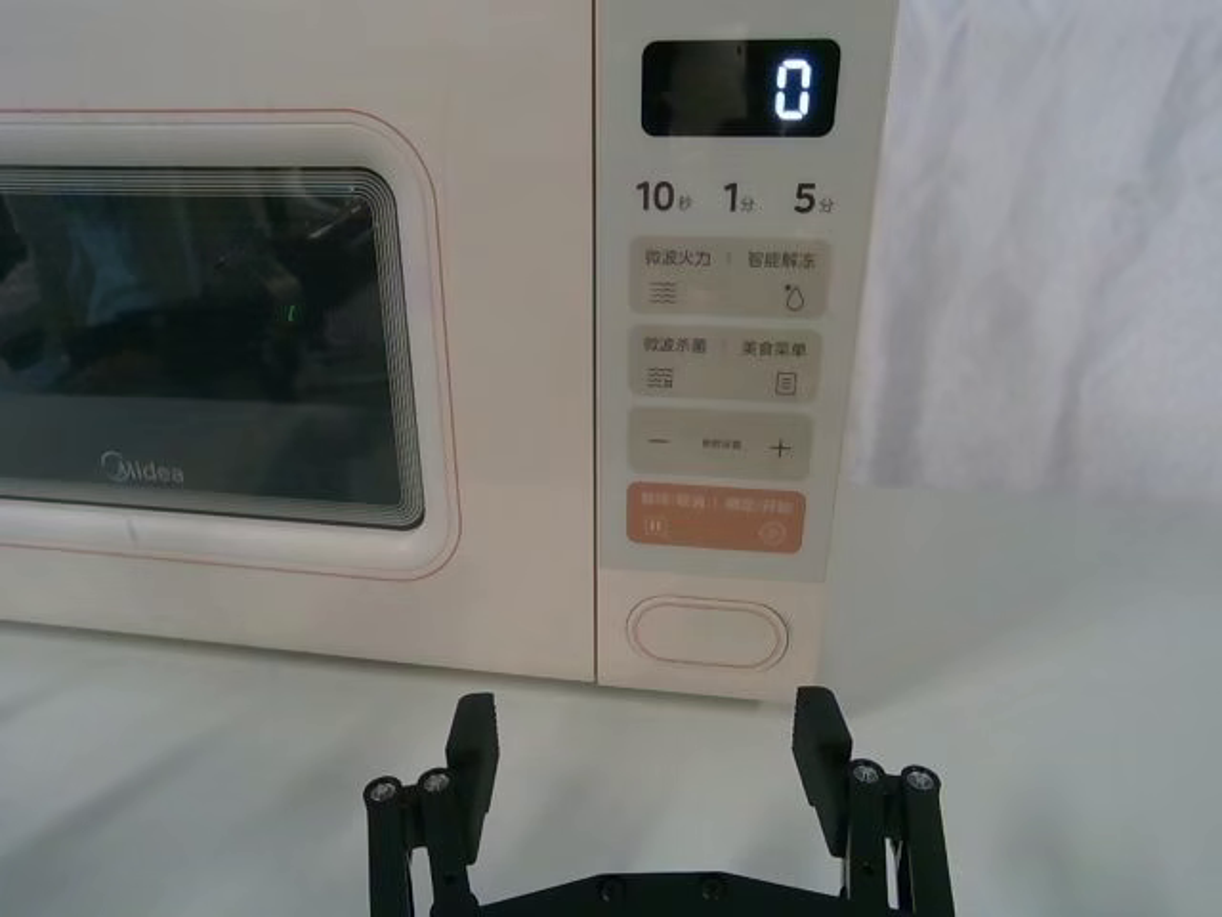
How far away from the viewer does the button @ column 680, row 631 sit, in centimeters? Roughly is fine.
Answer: 27 cm
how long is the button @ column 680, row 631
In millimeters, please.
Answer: 56 mm
